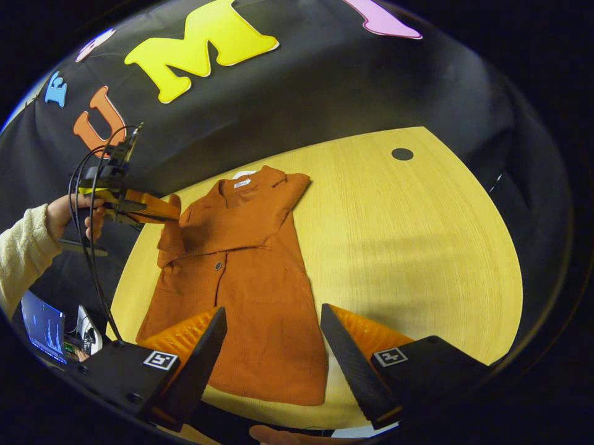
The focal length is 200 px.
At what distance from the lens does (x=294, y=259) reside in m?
0.334

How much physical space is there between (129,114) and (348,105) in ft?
2.107

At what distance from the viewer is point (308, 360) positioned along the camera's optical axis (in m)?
0.210

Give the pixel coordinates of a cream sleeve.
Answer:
(16,256)

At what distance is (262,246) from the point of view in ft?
1.227

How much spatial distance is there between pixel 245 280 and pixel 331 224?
195 millimetres

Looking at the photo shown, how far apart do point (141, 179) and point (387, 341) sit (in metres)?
0.915

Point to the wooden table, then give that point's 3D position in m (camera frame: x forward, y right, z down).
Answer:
(409, 247), at (0.277, 0.178, 0.043)

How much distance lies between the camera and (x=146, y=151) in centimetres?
49.4

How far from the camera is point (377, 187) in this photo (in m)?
0.381

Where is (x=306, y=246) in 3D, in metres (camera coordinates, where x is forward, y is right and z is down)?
(0.352, 0.018, 0.048)

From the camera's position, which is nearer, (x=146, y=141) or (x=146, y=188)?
(x=146, y=141)

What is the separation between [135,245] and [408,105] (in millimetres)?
1144

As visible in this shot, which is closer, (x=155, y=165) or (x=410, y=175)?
(x=410, y=175)

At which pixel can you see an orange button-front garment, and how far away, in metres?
(241, 290), 0.325 metres

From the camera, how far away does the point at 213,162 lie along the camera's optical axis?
615 millimetres

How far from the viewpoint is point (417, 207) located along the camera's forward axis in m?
0.315

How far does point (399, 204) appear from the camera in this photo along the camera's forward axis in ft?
1.099

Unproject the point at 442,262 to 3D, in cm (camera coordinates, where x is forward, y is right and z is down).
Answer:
(23.8, 22.2, 6.5)

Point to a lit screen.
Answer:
[42, 327]
